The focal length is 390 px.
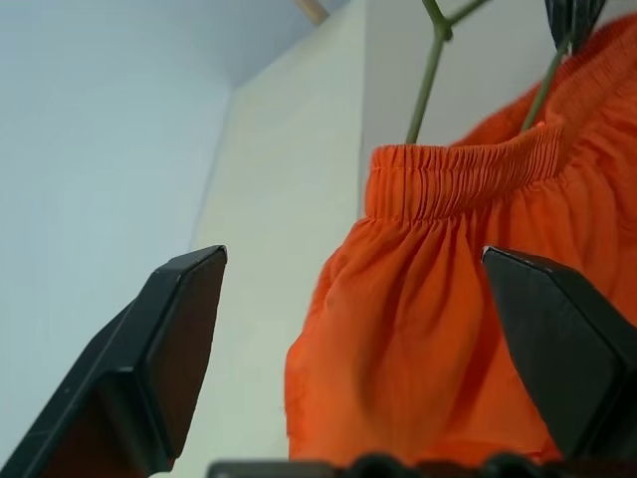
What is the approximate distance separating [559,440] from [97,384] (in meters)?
0.084

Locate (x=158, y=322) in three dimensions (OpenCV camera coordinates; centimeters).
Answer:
(-2.7, 1.4, 6.6)

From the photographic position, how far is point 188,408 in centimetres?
7.5

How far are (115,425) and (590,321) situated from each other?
8.1cm

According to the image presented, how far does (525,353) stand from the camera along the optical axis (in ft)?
0.283

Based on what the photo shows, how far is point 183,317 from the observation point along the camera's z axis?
72 mm

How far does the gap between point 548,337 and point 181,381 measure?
71 millimetres

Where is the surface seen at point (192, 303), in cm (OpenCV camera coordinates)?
(-2.4, 1.3, 7.7)

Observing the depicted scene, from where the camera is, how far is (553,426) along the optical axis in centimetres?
7.7

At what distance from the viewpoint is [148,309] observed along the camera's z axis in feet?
0.227

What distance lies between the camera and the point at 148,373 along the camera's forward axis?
6.2 centimetres

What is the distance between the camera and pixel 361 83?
1.846 ft

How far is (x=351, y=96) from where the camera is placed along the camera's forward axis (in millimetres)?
566

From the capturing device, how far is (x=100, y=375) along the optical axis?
0.060 meters

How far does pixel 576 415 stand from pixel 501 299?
32 millimetres

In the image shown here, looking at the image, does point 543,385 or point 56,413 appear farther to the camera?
point 543,385

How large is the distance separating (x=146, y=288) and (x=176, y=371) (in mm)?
17

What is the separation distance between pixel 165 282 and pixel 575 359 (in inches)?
3.05

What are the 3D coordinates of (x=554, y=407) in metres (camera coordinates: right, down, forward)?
(0.047, 0.033, 0.077)
